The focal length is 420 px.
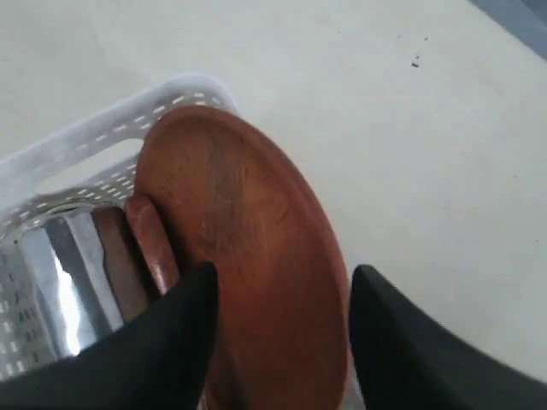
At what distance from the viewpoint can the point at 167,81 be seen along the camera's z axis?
0.889 feet

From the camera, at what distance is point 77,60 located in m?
0.28

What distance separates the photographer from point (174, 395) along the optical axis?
0.08 m

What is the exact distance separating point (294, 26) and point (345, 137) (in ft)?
0.27

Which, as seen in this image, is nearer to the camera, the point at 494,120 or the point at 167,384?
the point at 167,384

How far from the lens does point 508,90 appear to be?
0.27m

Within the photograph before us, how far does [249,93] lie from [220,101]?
0.02 m

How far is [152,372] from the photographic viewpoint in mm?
64

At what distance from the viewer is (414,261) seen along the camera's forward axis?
0.25 meters

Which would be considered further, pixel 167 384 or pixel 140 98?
pixel 140 98

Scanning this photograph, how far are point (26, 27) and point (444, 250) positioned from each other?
0.996ft

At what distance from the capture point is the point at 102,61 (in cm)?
27.8

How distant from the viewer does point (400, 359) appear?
0.08 m

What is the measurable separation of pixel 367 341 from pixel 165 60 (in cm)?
23.3

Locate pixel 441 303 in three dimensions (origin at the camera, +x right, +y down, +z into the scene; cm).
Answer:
(9.7, 6.6, 24.4)

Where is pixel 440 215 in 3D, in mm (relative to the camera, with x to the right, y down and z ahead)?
(101, 16, 255)

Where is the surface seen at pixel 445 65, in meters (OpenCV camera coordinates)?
(0.112, -0.080, 0.275)

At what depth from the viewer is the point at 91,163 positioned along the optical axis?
263mm

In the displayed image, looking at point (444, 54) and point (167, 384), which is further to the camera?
point (444, 54)

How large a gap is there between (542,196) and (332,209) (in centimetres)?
12.7
